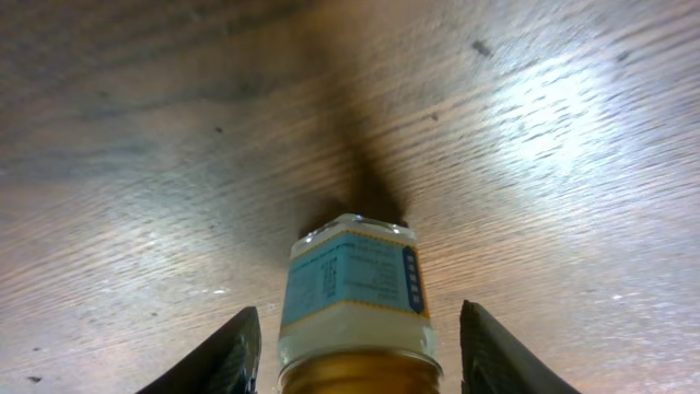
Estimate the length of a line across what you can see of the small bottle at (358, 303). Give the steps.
Real size ≈ 3.7 cm
Opposite edges: (284, 303), (426, 303)
Size in the image = 426 - 284 = 142 px
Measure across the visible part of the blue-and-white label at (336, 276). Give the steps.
Real size ≈ 3.6 cm
Opposite edges: (288, 280), (419, 271)
Size in the image = sqrt((419 - 288)^2 + (280 - 271)^2) = 131 px
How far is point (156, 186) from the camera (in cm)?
10.0
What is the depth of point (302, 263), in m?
0.101
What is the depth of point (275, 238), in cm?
11.5
